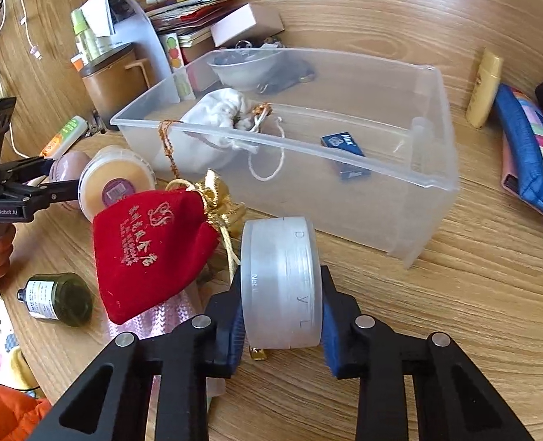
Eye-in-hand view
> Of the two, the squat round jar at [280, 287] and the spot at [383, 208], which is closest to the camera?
The squat round jar at [280, 287]
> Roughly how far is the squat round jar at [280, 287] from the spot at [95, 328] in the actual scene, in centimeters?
16.1 centimeters
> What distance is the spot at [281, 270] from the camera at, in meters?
0.097 meters
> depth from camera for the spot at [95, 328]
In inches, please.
5.9 inches
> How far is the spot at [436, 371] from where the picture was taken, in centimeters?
5.0 centimeters
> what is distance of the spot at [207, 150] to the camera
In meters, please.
0.155 meters
